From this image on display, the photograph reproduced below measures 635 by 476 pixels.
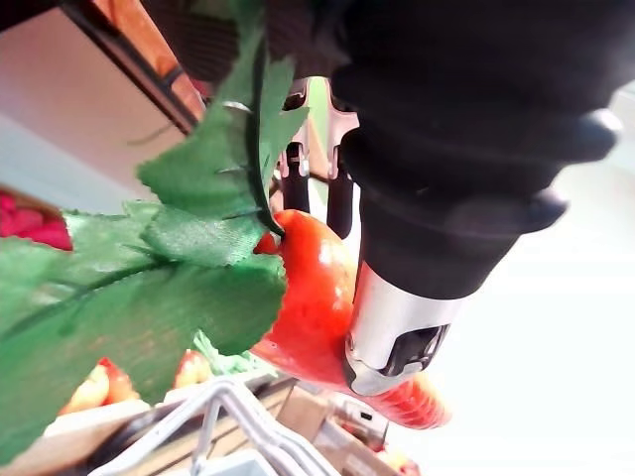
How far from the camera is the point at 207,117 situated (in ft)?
0.237

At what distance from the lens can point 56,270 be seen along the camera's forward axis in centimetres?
7.3

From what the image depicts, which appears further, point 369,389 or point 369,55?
point 369,389

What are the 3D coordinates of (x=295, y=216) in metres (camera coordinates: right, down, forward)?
(-0.012, -0.012, 0.118)

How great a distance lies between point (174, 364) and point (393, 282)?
0.234 feet

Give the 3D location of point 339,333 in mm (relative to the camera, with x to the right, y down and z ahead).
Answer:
(5, 33, 115)

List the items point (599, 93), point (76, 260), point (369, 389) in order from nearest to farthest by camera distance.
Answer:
1. point (599, 93)
2. point (76, 260)
3. point (369, 389)

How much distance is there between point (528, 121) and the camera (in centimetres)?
5.1

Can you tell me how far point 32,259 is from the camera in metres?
0.072

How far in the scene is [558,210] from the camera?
64 mm

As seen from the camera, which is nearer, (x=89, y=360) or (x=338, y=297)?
(x=89, y=360)

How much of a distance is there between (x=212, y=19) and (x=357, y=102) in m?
0.041

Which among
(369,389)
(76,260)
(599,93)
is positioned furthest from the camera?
(369,389)

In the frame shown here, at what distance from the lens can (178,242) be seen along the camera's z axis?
0.266 feet

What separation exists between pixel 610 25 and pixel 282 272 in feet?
0.283

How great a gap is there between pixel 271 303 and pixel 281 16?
2.93 inches

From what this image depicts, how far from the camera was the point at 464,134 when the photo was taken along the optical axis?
0.177 ft

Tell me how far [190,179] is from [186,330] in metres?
0.045

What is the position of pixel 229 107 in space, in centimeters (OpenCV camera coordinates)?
(-2.4, -3.5, 7.5)

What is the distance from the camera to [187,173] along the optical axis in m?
0.076

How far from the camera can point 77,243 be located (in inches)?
2.89

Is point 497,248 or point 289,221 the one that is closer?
point 497,248

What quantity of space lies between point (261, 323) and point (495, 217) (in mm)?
72
